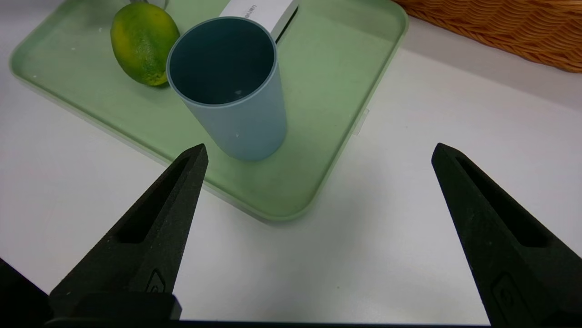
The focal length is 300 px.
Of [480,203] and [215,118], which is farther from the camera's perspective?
[215,118]

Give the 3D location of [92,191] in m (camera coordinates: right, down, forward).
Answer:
(-0.190, 0.024, 0.278)

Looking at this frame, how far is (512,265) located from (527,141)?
0.258 metres

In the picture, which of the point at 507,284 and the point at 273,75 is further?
the point at 273,75

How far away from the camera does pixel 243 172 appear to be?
27.3cm

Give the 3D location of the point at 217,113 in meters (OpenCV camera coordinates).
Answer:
(-0.047, -0.032, 0.181)

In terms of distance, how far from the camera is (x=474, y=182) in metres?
0.092

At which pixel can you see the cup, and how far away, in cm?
(231, 86), 26.1 cm

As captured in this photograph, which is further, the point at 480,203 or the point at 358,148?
the point at 358,148

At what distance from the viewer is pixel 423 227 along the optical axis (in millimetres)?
246

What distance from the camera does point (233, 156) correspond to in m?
0.268

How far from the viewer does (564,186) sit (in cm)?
25.0

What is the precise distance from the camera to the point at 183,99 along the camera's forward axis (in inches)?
7.01

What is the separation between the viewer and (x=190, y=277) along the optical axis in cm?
24.4

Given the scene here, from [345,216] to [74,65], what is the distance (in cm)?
34.2

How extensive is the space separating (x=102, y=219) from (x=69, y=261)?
0.139 ft

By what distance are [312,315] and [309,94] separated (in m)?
0.201

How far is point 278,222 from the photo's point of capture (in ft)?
0.840
